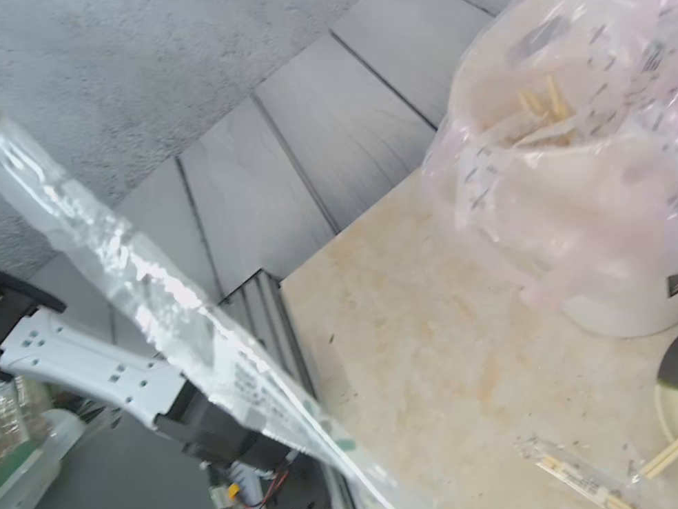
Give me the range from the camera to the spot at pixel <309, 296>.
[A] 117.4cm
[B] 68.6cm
B
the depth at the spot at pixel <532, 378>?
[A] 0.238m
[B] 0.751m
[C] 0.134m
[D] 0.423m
D
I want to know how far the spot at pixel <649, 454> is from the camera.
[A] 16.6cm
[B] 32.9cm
B
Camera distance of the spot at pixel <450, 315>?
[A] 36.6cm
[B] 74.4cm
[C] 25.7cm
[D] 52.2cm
D
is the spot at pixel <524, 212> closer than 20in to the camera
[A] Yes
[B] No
A
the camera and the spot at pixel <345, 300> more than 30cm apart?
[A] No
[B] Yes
B
